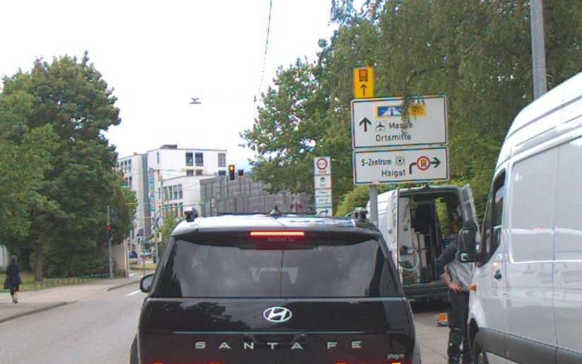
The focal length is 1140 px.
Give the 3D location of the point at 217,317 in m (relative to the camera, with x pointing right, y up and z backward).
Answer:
(-0.43, -0.75, -6.59)

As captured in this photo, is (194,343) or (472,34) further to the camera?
(472,34)

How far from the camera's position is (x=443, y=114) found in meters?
24.1

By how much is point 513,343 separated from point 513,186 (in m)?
1.24

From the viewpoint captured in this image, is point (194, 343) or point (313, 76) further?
point (313, 76)

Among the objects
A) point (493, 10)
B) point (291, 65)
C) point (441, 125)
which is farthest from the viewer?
point (291, 65)

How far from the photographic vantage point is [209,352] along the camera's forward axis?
265 inches

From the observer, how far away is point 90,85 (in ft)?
199

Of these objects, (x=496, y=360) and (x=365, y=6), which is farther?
(x=365, y=6)

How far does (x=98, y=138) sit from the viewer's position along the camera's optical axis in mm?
61257

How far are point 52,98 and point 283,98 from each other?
40.9ft

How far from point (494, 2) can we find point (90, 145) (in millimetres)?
42083

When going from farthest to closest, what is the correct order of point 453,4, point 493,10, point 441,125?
point 441,125, point 453,4, point 493,10

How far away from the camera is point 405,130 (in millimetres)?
24143

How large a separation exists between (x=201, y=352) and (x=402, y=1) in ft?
68.0

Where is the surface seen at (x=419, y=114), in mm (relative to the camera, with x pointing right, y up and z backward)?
(2710, 1361, -24127)

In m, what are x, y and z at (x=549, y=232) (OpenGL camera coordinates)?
(1.88, -0.35, -8.31)

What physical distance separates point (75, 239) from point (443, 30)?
41.5 meters

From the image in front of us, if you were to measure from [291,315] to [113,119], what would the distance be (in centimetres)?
5589

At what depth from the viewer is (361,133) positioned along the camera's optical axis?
2428 cm

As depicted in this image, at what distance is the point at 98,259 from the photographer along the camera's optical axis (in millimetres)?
73163

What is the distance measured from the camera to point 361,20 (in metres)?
24.5

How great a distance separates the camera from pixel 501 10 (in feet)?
67.2
